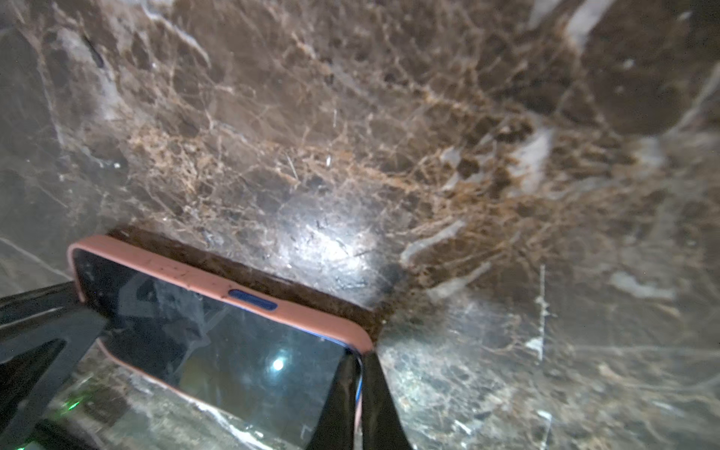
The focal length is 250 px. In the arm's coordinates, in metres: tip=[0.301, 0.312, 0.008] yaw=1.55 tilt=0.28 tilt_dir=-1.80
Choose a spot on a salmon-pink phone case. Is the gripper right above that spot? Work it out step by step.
Salmon-pink phone case: at (336, 329)
Spot straight below the gripper: (365, 341)
Offset right in the picture ≈ -0.009 m
Offset up in the picture ≈ 0.012 m
Picture right, in the arm's axes = (cos(yaw), sin(yaw)) = (cos(1.55), sin(1.55)) = (0.021, 1.000)
Picture up, in the arm's axes = (-sin(yaw), cos(yaw)) = (-1.000, 0.021)
Move = offset right × picture right + offset up × picture up = -0.009 × (0.021, 1.000) + 0.012 × (-1.000, 0.021) = (-0.012, -0.009) m
Target = tip + move = (0.301, 0.312) + (-0.012, -0.009) = (0.289, 0.303) m
Length of the move = √((-0.012)² + (-0.009)²) = 0.015 m
Lined up (within 0.02 m)? 0.015 < 0.02, so yes
